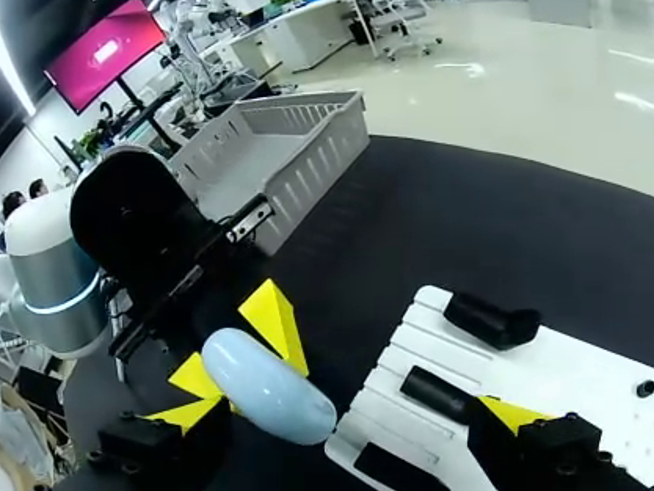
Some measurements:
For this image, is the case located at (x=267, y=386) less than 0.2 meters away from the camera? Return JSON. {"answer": true}
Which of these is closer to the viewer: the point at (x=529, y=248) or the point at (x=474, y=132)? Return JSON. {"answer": "point at (x=529, y=248)"}
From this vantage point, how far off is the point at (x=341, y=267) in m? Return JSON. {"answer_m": 0.318}
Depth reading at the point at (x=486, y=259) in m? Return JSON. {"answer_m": 0.254}
